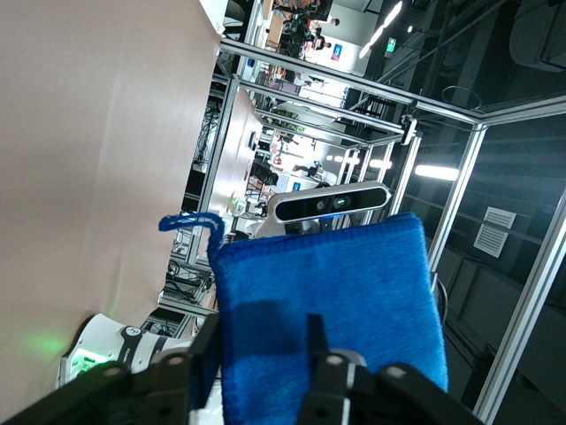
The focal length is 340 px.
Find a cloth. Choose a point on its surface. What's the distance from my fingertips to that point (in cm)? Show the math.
Where the fingertips would meet: pixel (264, 346), depth ≈ 16.4 cm
Cloth: pixel (363, 278), depth ≈ 16.5 cm
Forward = object depth − fingertip depth = 16.5 − 16.4 = 0.1 cm
Right of the fingertips ≈ 4.7 cm
Down from the fingertips ≈ -3.2 cm
Straight-line distance = √(forward² + right² + down²) = √(0.1² + 4.7² + (-3.2)²) = 5.7 cm
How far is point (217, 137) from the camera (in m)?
2.05
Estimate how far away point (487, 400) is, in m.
0.95
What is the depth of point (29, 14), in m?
0.46
